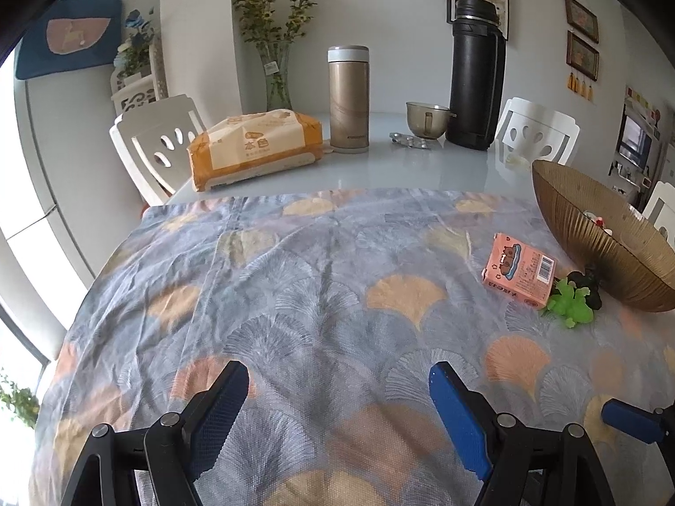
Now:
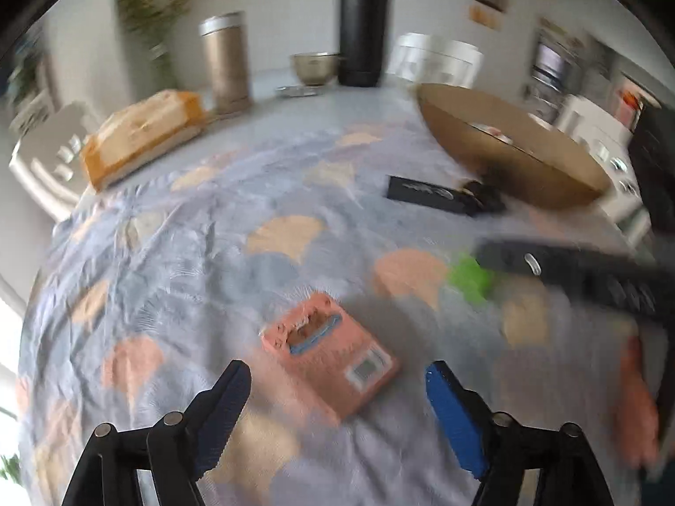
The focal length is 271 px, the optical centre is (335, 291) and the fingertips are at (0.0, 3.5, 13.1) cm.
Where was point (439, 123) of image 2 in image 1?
[558, 208]
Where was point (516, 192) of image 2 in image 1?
[613, 289]
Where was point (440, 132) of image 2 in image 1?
[556, 217]
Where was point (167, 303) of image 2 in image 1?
[269, 334]
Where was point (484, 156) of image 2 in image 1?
[591, 247]
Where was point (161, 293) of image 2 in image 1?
[264, 321]
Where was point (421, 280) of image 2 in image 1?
[526, 369]
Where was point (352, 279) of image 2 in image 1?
[467, 357]
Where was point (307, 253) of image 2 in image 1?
[426, 320]
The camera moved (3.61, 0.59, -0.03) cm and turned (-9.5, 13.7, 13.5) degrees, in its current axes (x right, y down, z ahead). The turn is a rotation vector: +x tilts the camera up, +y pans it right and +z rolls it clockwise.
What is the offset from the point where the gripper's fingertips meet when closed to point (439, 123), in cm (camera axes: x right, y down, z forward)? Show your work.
Same point in image 1: (558, 208)
Lens distortion: too large to triangulate
Estimated depth ≈ 19.9 cm
Right of the camera ≈ 9.4 cm
Down from the camera ≈ -15.4 cm
Offset = (right, down, depth) − fingertips = (9.4, -15.4, 19.9) − (0.0, 3.5, 13.1) = (9.4, -18.9, 6.8) cm
Between the fingers? no
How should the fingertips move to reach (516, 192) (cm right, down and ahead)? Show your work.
Same point in image 1: (613, 289)
Lens distortion: too large to triangulate
Estimated depth ≈ 19.4 cm
Right of the camera ≈ 16.4 cm
Down from the camera ≈ -9.1 cm
Offset = (right, down, depth) − fingertips = (16.4, -9.1, 19.4) − (0.0, 3.5, 13.1) = (16.4, -12.6, 6.3) cm
Between the fingers? no
